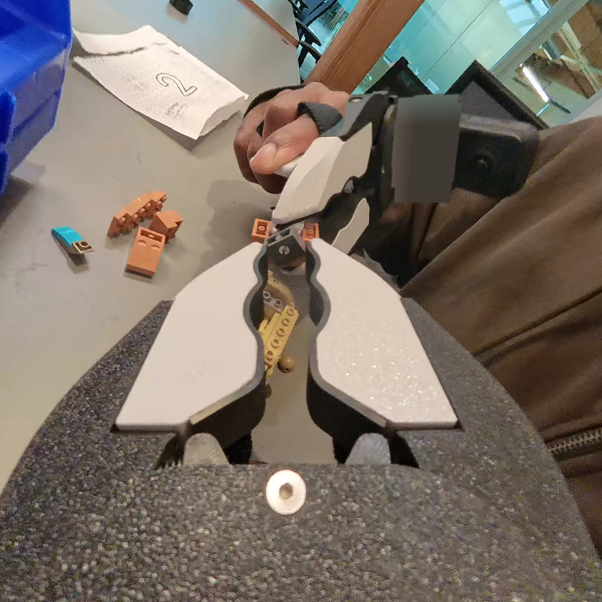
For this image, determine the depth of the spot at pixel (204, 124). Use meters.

The camera is 0.299 m from the spot at pixel (204, 124).

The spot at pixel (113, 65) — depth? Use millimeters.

Around 284 mm.

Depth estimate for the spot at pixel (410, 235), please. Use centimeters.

Close to 38.4 cm.

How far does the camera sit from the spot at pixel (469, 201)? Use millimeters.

It's about 340 mm away.

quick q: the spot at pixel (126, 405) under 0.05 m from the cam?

no

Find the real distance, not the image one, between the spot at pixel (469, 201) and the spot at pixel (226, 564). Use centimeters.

approx 37.5 cm

